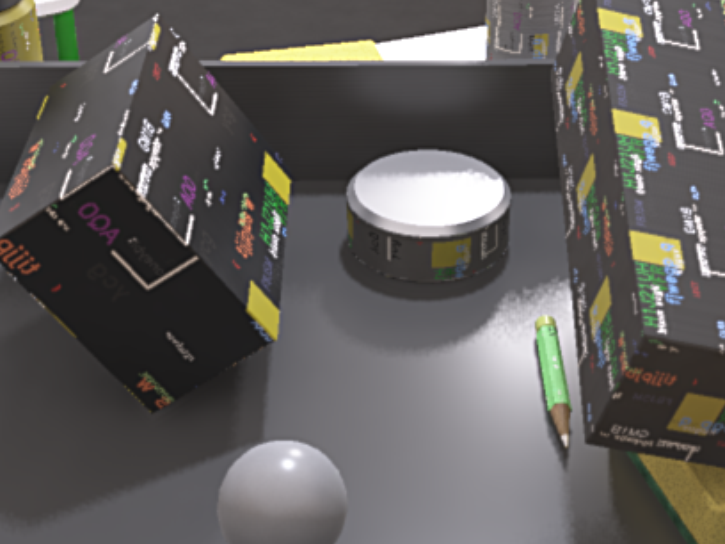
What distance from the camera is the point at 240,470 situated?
1.771 ft

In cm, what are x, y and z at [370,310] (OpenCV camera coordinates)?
(0.4, 1.9, 70.2)

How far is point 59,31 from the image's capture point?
1.971 meters

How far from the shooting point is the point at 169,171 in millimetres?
610

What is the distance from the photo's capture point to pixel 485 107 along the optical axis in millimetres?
783

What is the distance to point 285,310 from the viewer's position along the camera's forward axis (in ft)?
2.306

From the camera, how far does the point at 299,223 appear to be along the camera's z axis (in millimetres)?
771

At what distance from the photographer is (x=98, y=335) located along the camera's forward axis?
0.613 metres

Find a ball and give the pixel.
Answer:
[281,505]

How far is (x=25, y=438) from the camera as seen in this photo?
0.626 meters
